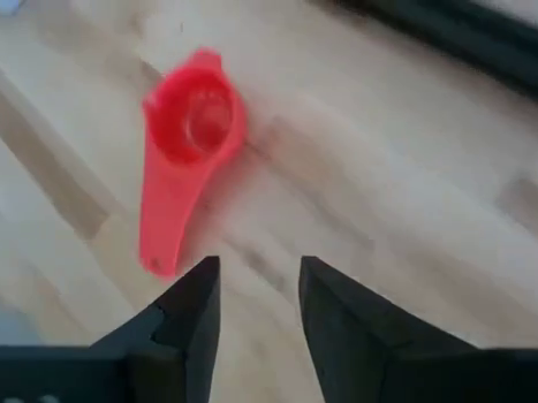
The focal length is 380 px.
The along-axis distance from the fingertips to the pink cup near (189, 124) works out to 6 in.
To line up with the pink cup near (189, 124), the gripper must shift left.
